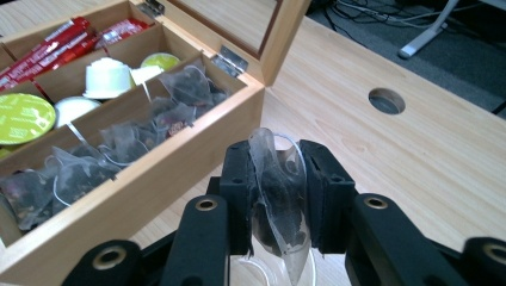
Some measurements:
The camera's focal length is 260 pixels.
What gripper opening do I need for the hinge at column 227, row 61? approximately 20 mm
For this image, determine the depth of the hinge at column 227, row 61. approximately 262 mm
